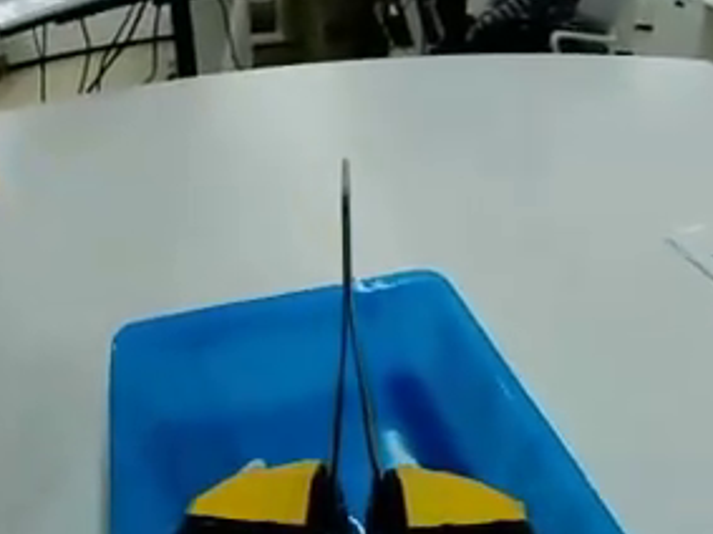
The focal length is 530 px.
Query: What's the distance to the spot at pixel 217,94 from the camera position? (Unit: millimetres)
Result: Maybe 537 mm.
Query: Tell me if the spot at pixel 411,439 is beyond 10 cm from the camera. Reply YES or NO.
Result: YES.
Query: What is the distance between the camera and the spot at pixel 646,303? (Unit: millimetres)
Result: The depth is 261 mm.
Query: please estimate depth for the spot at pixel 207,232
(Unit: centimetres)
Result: It's about 31.8 cm away.
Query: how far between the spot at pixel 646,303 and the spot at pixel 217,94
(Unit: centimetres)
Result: approx 46.3 cm
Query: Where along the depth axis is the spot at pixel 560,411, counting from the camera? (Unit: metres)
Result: Depth: 0.208 m.
